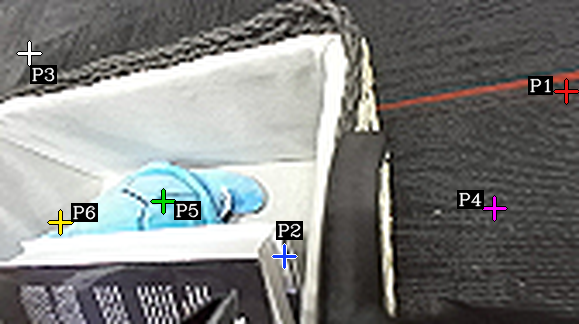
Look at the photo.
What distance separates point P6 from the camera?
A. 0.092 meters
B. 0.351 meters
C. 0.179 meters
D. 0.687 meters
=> B. 0.351 meters
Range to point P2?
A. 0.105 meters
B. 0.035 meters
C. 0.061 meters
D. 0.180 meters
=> D. 0.180 meters
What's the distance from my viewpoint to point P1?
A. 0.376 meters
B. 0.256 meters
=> B. 0.256 meters
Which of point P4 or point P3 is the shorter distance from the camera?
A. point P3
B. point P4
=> B. point P4
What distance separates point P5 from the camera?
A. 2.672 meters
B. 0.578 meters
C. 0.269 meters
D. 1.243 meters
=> C. 0.269 meters
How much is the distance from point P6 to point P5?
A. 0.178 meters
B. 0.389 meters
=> A. 0.178 meters
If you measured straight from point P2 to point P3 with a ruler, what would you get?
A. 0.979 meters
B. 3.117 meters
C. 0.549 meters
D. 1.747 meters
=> A. 0.979 meters
